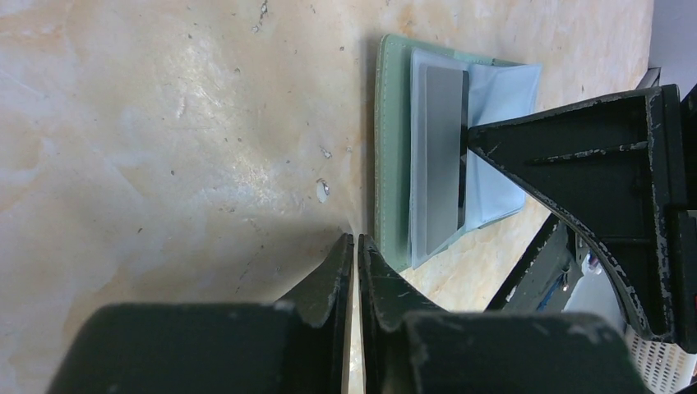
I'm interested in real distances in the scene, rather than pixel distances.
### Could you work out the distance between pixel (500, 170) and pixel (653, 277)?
7.7 centimeters.

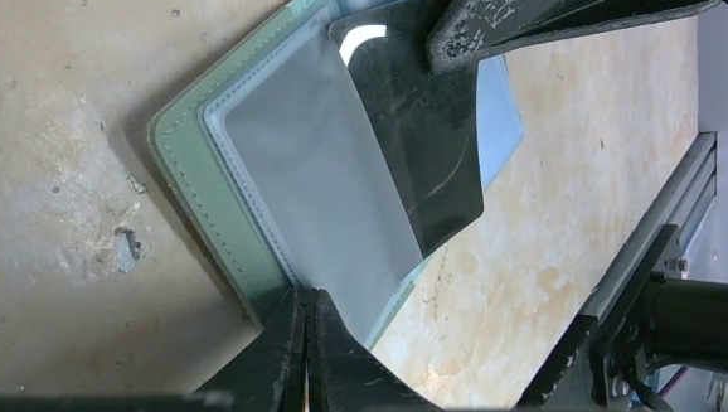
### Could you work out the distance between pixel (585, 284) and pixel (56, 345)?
31.6 centimeters.

